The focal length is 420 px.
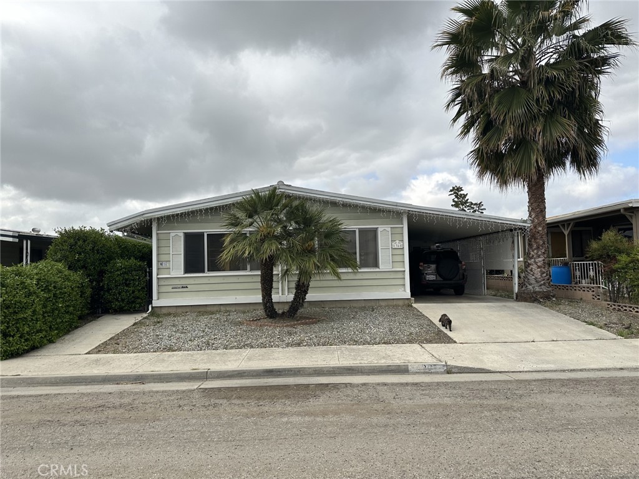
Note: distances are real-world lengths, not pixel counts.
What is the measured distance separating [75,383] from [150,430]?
2.89 meters

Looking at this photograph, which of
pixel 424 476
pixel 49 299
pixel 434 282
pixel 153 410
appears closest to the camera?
pixel 424 476

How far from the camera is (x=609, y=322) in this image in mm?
9539

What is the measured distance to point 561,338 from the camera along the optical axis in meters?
8.39

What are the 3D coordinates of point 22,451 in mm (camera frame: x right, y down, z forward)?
(-2870, 2049, 4023)

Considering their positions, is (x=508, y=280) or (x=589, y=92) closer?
(x=589, y=92)

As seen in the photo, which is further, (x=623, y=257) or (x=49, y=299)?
(x=623, y=257)

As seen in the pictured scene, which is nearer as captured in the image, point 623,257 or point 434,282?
point 623,257

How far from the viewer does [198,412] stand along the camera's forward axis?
501cm

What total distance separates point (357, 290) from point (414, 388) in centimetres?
609

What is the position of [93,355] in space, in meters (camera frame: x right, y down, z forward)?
(-4.26, 2.19, 7.84)

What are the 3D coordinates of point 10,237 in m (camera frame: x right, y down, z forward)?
(-9.60, -0.05, 12.95)

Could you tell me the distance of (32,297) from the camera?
7.91 metres

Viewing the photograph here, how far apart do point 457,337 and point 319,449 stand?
5.51 meters

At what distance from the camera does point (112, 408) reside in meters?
5.25

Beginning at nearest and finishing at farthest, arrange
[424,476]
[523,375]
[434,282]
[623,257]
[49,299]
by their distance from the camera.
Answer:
1. [424,476]
2. [523,375]
3. [49,299]
4. [623,257]
5. [434,282]

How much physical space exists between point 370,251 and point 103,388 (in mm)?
7718

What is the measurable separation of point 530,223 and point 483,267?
3.56m

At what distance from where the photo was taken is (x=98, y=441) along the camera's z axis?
4215 millimetres

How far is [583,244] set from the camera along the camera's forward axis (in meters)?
18.4

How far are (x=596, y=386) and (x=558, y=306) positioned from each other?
6.11 meters

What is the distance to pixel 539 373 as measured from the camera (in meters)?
6.44

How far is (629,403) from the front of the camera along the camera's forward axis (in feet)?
16.4
